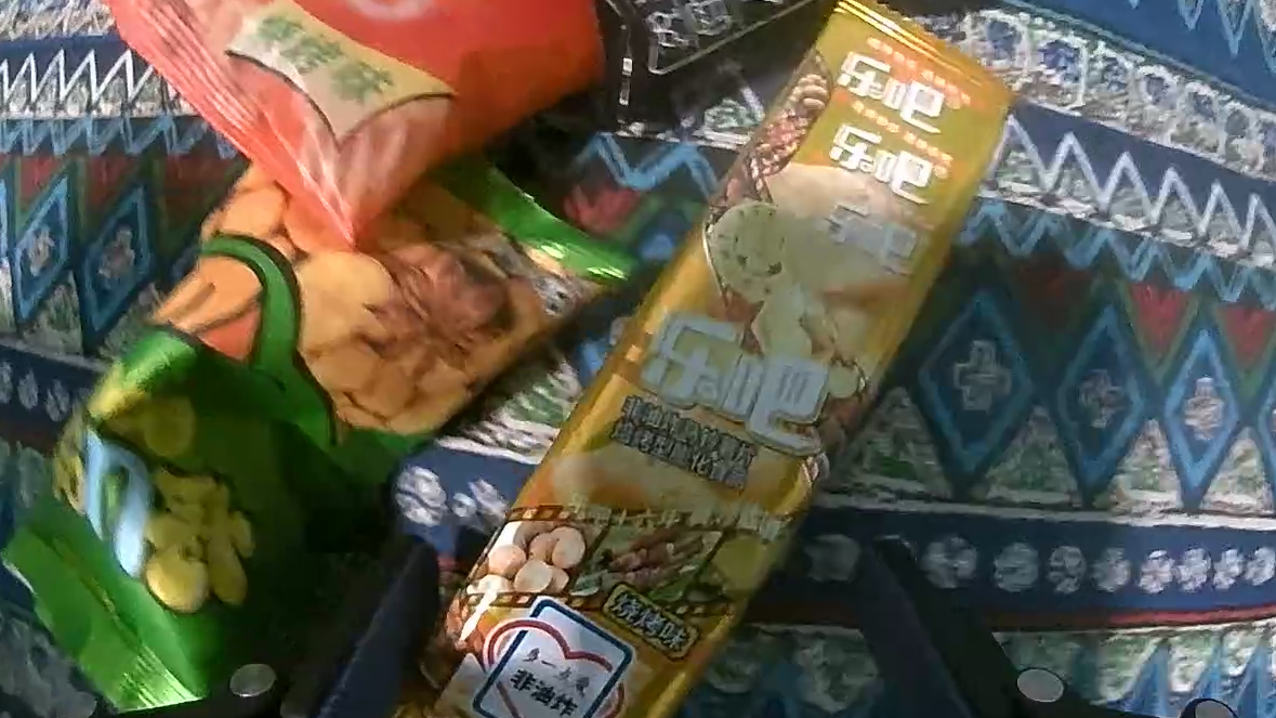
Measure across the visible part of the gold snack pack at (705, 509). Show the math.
Actual size ~ 3.8 cm
Opposite edges: (568, 421), (780, 557)
Size in pixels = sqrt((780 - 568)**2 + (557 - 421)**2) = 252 px
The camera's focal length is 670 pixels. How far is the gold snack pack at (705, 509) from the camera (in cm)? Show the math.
Depth = focal length * actual size / size in pixels = 670 * 3.8 / 252 = 10.1 cm
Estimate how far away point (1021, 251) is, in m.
0.14
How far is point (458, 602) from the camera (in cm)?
9.5
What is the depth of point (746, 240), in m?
0.10
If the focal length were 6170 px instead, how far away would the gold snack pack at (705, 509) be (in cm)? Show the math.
Depth = focal length * actual size / size in pixels = 6170 * 3.8 / 252 = 93.0 cm
